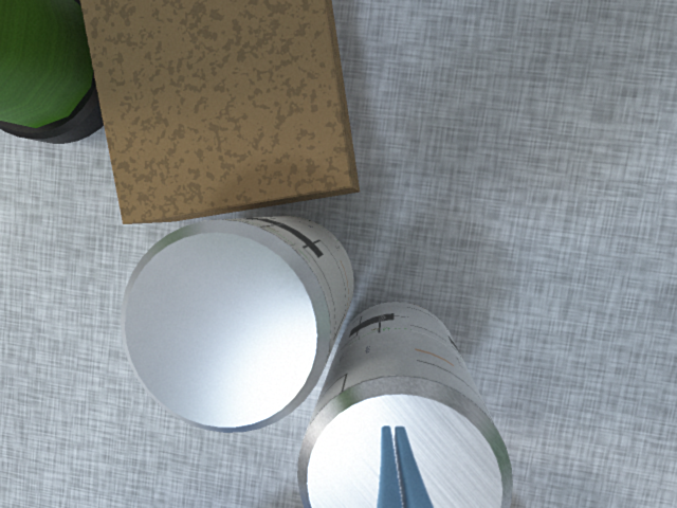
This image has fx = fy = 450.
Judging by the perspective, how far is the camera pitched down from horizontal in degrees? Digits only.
82

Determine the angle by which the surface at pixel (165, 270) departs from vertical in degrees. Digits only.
90

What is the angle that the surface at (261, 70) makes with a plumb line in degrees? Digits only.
90

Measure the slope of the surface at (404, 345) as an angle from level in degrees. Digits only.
90

